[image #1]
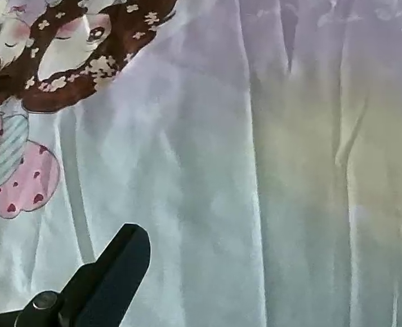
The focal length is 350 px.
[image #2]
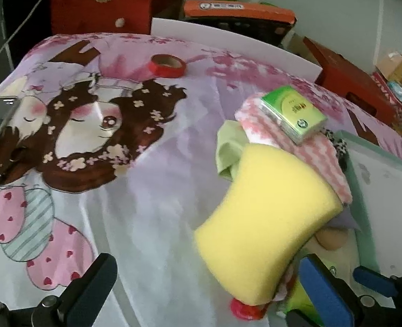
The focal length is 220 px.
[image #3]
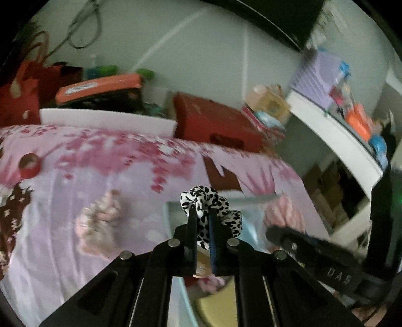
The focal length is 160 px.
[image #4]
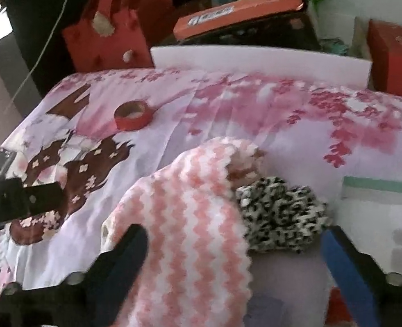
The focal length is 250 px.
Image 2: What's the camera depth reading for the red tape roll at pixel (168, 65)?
Roughly 31.9 centimeters
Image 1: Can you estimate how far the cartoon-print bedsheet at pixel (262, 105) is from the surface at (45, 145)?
Roughly 16.7 centimeters
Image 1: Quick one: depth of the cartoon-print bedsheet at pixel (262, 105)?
Roughly 23.2 centimeters
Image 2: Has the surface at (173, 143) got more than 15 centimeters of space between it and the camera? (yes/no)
Yes
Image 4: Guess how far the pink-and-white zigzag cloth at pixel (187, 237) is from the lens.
Roughly 16.3 centimeters
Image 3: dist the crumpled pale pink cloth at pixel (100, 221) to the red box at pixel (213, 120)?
Roughly 42.1 centimeters
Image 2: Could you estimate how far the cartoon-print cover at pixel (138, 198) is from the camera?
Roughly 18.1 centimeters
